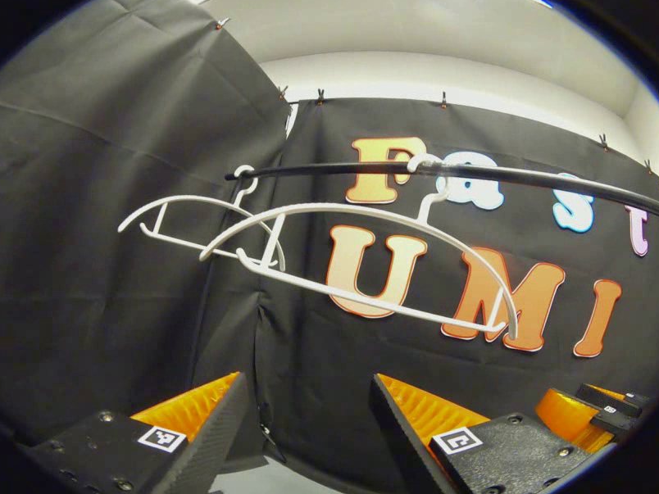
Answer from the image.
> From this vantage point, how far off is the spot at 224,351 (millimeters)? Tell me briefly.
I'd estimate 817 mm.
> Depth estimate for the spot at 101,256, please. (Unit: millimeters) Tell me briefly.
394 mm from the camera.
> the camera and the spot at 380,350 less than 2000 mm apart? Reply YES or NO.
YES
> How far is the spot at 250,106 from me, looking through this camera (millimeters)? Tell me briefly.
Looks like 779 mm.
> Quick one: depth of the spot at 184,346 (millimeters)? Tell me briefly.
Maybe 647 mm.
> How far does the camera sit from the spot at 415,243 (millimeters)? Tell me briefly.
The depth is 741 mm.
